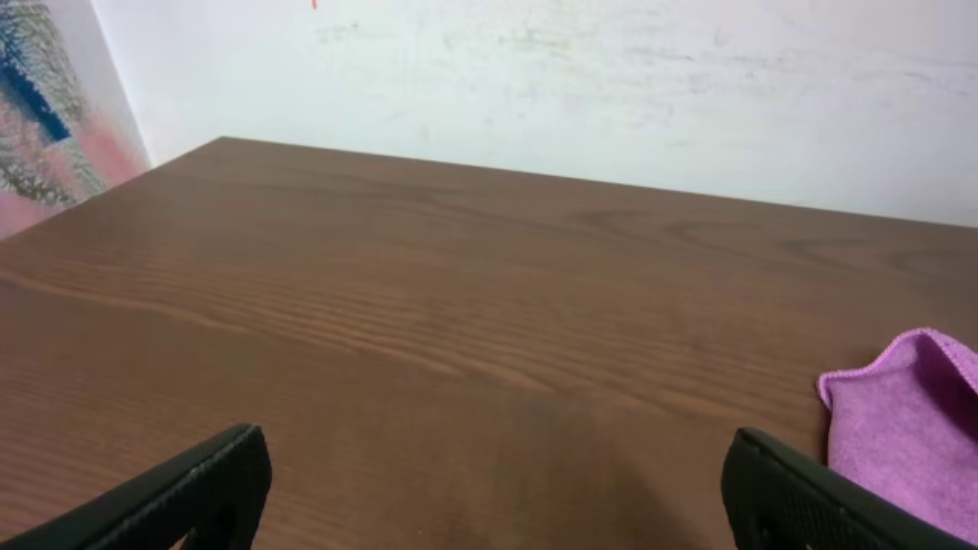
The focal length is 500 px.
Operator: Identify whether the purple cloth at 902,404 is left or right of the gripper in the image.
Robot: right
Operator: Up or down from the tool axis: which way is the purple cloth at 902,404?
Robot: down
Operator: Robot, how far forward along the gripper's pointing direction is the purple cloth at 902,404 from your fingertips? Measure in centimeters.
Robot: ~18.0 cm
